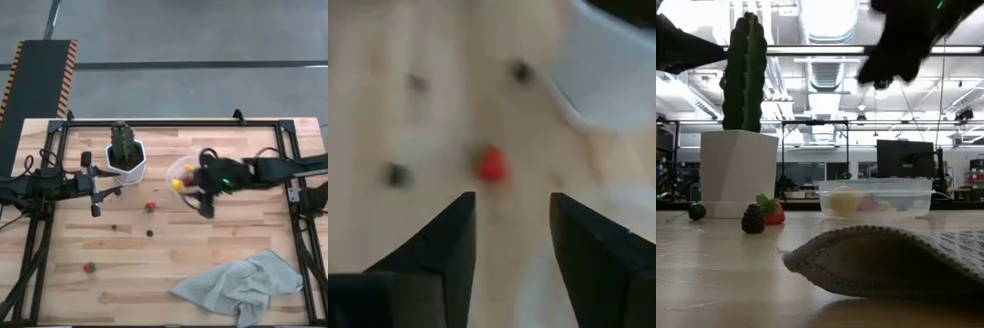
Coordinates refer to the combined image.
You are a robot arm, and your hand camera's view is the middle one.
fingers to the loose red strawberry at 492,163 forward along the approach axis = 183 millimetres
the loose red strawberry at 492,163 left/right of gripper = left
